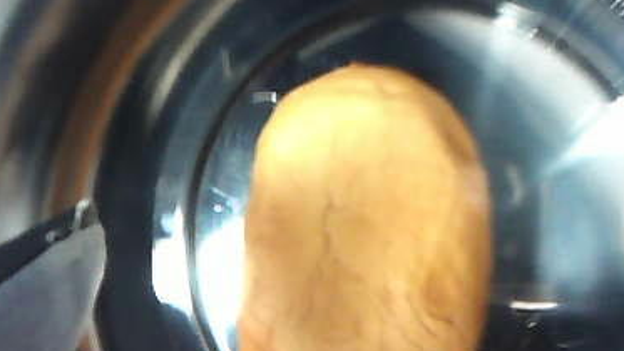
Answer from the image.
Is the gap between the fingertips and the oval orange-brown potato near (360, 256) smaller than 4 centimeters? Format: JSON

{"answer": true}

